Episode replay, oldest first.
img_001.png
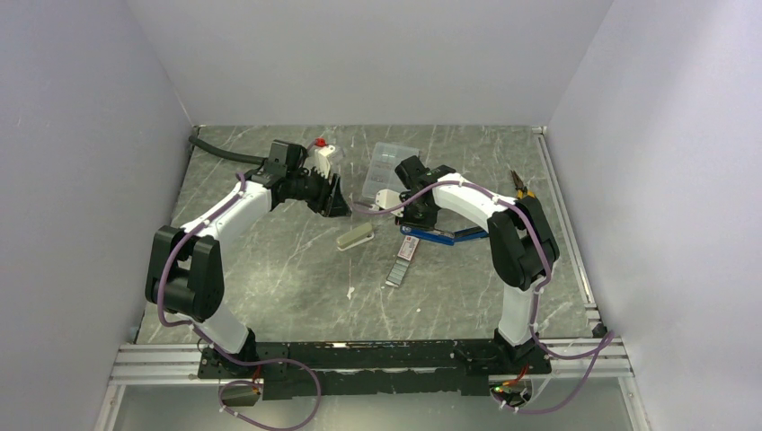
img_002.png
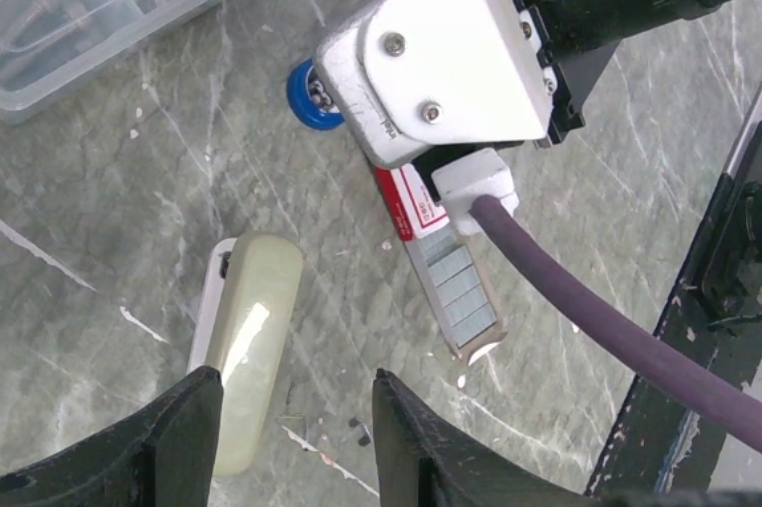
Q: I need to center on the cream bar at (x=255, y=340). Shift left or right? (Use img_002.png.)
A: left
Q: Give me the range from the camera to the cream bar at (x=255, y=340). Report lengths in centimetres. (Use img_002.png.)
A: approx. 23.7 cm
